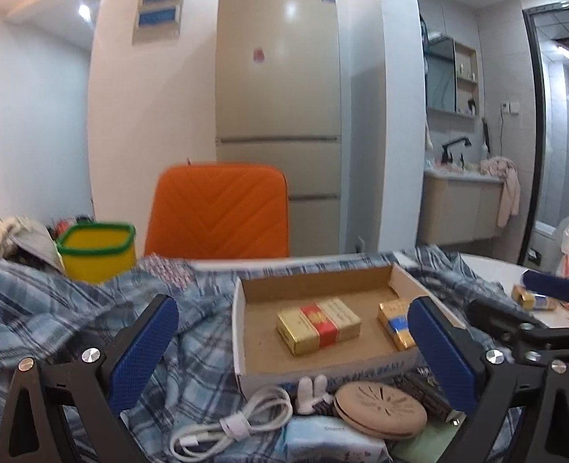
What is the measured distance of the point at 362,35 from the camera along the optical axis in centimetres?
123.5

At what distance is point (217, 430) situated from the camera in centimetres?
18.1

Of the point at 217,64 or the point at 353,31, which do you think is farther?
the point at 353,31

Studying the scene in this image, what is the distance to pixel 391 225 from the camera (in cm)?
134.3

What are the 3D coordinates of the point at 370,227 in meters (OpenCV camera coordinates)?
(0.475, -0.018, 1.468)

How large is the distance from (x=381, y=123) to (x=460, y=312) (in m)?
1.13

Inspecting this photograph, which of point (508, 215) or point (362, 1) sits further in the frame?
point (508, 215)

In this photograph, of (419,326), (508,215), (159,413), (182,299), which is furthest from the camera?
(508,215)

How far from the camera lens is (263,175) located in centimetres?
57.2

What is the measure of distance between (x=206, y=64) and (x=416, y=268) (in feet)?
5.08

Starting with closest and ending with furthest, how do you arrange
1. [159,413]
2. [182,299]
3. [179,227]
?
1. [159,413]
2. [182,299]
3. [179,227]

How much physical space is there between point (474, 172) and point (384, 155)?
0.89 metres

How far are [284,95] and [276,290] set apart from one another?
34.73 inches

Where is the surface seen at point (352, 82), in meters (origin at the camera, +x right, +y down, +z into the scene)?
(0.422, -0.925, 1.487)

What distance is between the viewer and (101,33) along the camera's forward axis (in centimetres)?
113.8

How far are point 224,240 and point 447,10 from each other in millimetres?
2406

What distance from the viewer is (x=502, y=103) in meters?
1.43

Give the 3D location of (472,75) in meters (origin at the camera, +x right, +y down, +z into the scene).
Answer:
(1.483, -1.210, 1.509)

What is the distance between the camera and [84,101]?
244.2 cm

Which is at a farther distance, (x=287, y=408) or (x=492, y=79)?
(x=492, y=79)

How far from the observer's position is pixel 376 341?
30.0 cm

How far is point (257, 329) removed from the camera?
1.081ft

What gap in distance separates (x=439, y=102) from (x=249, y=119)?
1457mm
